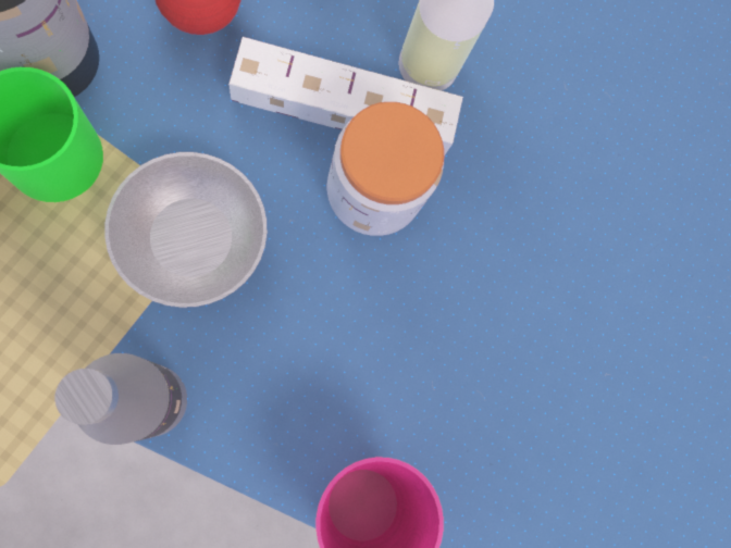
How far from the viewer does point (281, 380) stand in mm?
647

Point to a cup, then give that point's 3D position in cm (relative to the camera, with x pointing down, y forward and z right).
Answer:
[380,508], at (19.8, 63.4, 1.2)

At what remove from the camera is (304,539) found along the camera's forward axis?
133.5 cm

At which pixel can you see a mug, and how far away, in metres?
(32,133), 0.654 metres

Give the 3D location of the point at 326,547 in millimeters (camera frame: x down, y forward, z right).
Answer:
(195, 537, -28)

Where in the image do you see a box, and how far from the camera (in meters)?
(329, 89), 0.659 meters

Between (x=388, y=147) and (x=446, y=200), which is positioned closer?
(x=388, y=147)

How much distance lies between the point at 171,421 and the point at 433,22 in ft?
1.22

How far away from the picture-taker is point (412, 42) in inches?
25.61

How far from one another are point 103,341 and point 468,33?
394 mm

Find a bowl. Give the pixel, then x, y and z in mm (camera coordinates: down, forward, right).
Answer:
(185, 229), at (-39, 655, -157)

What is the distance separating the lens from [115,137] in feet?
2.19

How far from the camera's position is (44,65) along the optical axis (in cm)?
59.9

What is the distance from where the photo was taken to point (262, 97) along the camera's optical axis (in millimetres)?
661

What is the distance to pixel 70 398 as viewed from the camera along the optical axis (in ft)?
1.32

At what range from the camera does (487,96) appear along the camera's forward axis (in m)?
0.72

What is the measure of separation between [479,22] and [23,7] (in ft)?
1.10

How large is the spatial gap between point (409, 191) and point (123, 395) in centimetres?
26.0

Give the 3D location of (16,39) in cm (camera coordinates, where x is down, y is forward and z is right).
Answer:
(-17.3, 55.2, -25.7)
